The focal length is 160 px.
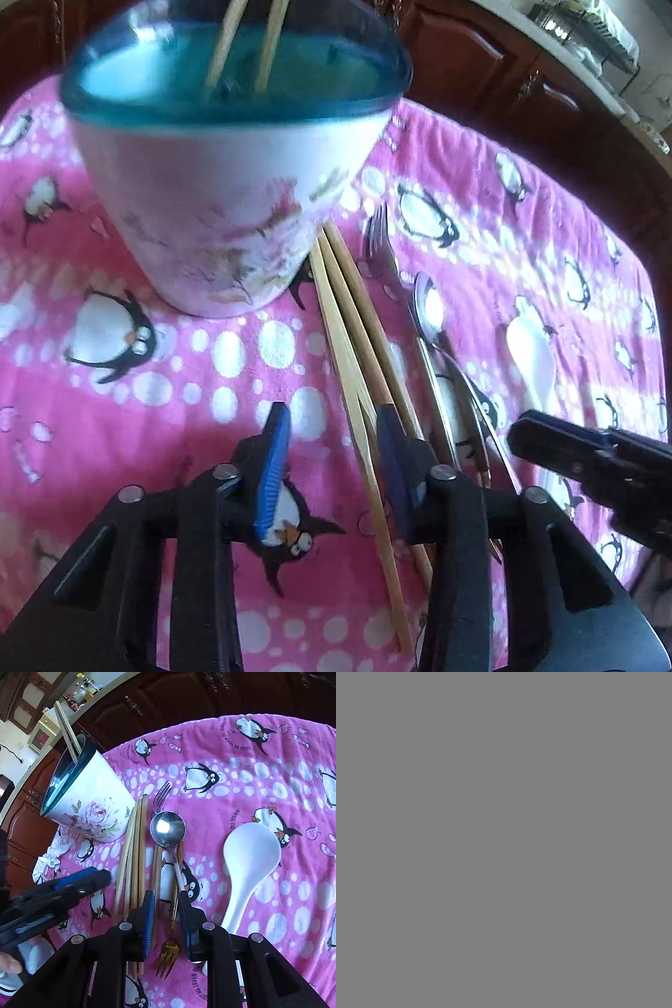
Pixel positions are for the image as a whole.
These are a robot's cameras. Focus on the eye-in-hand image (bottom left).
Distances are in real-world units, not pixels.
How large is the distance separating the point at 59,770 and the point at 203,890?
27.9cm

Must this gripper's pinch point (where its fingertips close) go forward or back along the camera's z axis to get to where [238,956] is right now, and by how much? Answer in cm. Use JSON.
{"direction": "back", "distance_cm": 6.8}

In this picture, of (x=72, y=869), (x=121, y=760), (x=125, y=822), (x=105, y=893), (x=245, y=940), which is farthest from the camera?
(x=121, y=760)

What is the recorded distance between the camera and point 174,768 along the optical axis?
9.24 inches

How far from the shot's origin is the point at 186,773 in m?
0.22

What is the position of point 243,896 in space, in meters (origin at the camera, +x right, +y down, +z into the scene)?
(0.065, 0.047, 0.118)

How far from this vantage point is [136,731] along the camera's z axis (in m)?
0.76

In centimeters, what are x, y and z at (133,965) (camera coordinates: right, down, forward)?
(-3.5, 12.9, 12.4)

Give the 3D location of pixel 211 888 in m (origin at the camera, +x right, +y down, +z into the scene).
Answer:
(0.040, 0.043, 0.136)

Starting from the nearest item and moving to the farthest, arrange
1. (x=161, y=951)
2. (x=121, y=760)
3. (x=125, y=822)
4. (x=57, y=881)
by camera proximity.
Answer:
1. (x=161, y=951)
2. (x=57, y=881)
3. (x=125, y=822)
4. (x=121, y=760)

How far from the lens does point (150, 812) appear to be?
22.4 centimetres

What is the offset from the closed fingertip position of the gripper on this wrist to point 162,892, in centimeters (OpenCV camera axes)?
(-0.3, 0.5, 3.1)

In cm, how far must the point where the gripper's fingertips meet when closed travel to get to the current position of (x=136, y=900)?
5.2

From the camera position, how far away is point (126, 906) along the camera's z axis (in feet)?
0.54

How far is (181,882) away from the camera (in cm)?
14.8

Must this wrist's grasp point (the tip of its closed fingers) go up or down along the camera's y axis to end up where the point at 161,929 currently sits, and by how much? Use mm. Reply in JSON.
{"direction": "down", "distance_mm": 37}

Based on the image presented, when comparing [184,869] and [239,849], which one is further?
[184,869]

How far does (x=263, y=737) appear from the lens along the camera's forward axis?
0.482ft

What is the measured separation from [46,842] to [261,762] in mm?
1272

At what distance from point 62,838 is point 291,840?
1.475ft

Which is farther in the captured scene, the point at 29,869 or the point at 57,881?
the point at 29,869

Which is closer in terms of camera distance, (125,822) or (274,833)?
(274,833)

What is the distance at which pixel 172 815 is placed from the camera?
0.18 meters

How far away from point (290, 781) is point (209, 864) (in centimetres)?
14.1

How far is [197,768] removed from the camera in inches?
8.39

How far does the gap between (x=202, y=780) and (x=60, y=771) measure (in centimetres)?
22.9

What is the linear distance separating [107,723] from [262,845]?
39.69 inches
